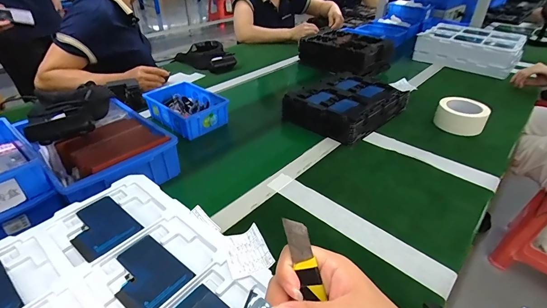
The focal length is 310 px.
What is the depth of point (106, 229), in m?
0.386
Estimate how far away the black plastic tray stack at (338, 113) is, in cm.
81.6
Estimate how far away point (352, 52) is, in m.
1.123
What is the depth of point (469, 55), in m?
1.142
